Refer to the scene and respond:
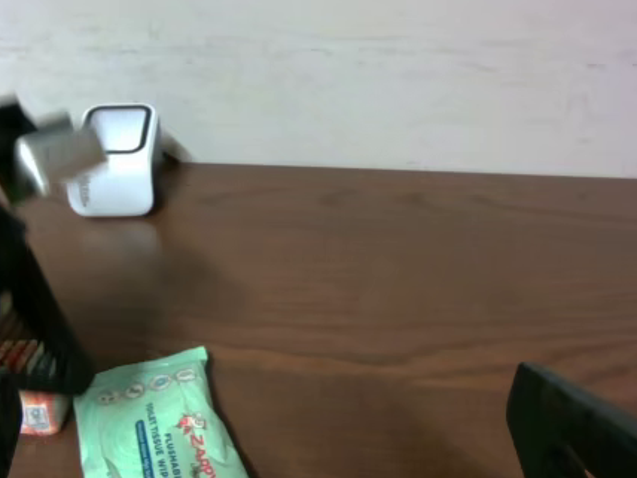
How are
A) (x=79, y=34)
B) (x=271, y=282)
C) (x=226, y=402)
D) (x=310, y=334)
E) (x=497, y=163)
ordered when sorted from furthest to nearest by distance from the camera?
(x=497, y=163) → (x=79, y=34) → (x=271, y=282) → (x=310, y=334) → (x=226, y=402)

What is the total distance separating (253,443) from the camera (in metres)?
0.277

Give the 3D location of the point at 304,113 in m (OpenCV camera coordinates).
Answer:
(-0.018, -0.149, 0.576)

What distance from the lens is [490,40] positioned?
1.753 feet

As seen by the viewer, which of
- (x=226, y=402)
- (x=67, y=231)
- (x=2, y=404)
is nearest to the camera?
(x=2, y=404)

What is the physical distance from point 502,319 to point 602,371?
69mm

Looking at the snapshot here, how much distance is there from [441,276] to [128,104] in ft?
1.365

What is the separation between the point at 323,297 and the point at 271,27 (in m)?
0.315

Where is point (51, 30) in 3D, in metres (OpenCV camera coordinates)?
(-0.313, -0.245, 0.528)

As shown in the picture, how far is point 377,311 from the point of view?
15.06 inches

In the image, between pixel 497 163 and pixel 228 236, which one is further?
pixel 497 163

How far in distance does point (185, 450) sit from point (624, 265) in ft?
1.332

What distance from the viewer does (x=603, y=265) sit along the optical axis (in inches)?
17.84

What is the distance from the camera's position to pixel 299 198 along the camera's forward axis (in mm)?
537

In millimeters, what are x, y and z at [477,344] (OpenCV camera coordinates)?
(111, 75, 359)

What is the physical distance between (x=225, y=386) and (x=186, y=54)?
1.304ft

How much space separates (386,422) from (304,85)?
0.393 m

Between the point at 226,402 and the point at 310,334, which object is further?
the point at 310,334

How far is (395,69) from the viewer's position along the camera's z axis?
21.64 inches

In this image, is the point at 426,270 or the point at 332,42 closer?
the point at 426,270

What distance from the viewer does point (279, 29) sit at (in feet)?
1.731

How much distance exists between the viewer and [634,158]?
0.600 metres

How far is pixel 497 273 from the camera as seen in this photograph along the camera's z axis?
0.435 m
